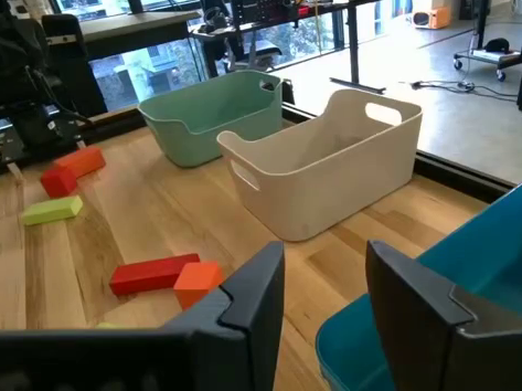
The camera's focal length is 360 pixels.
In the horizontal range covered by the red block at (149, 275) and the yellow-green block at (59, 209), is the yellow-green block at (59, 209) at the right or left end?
left
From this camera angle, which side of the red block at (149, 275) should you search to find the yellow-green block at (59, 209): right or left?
left
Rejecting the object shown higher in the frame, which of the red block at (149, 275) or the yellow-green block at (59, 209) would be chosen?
the red block
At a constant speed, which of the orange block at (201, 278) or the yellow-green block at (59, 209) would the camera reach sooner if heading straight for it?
the orange block
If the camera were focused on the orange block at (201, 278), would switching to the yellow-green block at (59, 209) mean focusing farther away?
yes
